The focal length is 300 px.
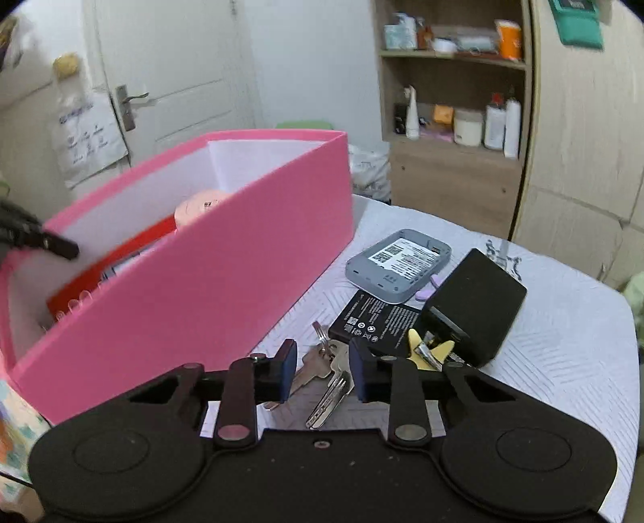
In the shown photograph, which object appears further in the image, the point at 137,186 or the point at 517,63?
the point at 517,63

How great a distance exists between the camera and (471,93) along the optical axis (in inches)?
31.86

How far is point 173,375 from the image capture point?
0.255ft

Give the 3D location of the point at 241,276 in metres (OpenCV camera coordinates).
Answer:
(-0.047, -0.001, 0.175)

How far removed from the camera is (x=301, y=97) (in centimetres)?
130.0

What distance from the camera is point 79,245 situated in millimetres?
227

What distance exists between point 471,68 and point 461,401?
1.118 metres

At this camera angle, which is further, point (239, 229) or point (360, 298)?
point (360, 298)

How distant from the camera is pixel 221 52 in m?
1.103

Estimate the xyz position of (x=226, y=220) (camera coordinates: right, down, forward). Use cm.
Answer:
(-5.0, -3.1, 15.2)

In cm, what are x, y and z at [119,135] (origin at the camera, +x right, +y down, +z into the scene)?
(-79.1, -56.4, 89.4)

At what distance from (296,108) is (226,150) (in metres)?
1.269

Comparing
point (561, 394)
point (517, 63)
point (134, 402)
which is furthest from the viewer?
point (517, 63)

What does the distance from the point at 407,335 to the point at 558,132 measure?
31.09 inches

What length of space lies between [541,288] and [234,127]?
1.536m

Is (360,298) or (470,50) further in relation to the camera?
(470,50)

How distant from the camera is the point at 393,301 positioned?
215 millimetres

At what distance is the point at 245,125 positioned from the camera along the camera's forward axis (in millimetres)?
1418

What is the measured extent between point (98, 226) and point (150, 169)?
0.276 feet

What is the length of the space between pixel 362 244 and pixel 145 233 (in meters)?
0.231

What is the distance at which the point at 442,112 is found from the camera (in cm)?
86.4

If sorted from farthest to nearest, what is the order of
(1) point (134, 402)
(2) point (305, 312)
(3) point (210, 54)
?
1. (3) point (210, 54)
2. (2) point (305, 312)
3. (1) point (134, 402)

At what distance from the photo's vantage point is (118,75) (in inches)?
30.36
